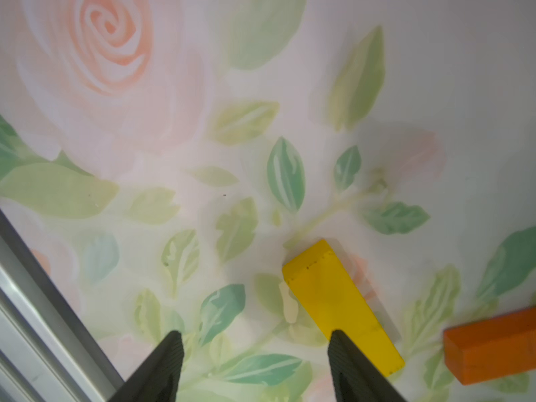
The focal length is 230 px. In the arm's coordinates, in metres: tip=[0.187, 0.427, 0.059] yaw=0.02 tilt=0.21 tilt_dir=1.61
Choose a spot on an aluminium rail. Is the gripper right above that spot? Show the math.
Aluminium rail: at (10, 277)
Spot straight below the gripper: (258, 273)
Offset right in the picture ≈ -0.147 m
Offset up in the picture ≈ 0.001 m
Picture right, in the arm's axes = (cos(yaw), sin(yaw)) = (cos(0.02), sin(0.02)) = (1.000, 0.020)
Picture up, in the arm's axes = (-sin(yaw), cos(yaw)) = (-0.020, 1.000)
Move = offset right * picture right + offset up * picture up = -0.147 * (1.000, 0.020) + 0.001 * (-0.020, 1.000) = (-0.147, -0.002) m
Target = tip + move = (0.187, 0.427) + (-0.147, -0.002) = (0.040, 0.425) m
Distance to move = sqrt((-0.147)^2 + (-0.002)^2) = 0.147 m
Lined up (within 0.02 m)? 0.147 >= 0.02, so no
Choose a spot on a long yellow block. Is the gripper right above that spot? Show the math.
Long yellow block: at (334, 299)
Spot straight below the gripper: (258, 273)
Offset right in the picture ≈ 0.044 m
Offset up in the picture ≈ -0.008 m
Picture right, in the arm's axes = (cos(yaw), sin(yaw)) = (cos(0.02), sin(0.02)) = (1.000, 0.020)
Picture up, in the arm's axes = (-sin(yaw), cos(yaw)) = (-0.020, 1.000)
Move = offset right * picture right + offset up * picture up = 0.044 * (1.000, 0.020) + (-0.008) * (-0.020, 1.000) = (0.044, -0.007) m
Target = tip + move = (0.187, 0.427) + (0.044, -0.007) = (0.231, 0.420) m
Distance to move = sqrt(0.044^2 + (-0.007)^2) = 0.045 m
Lined up (within 0.02 m)? 0.045 >= 0.02, so no
